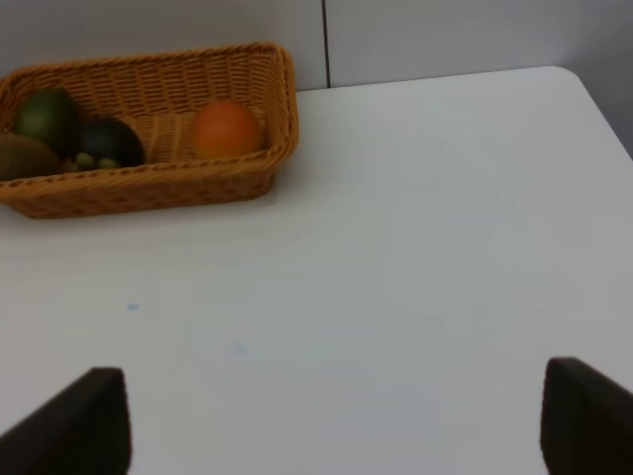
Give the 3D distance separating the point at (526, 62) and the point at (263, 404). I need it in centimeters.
48.9 cm
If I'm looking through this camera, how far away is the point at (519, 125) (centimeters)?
60.6 cm
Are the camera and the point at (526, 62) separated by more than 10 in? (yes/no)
yes
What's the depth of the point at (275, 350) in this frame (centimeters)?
43.9 cm
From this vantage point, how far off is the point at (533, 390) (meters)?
0.402 m
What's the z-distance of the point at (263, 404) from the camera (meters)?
0.410 m
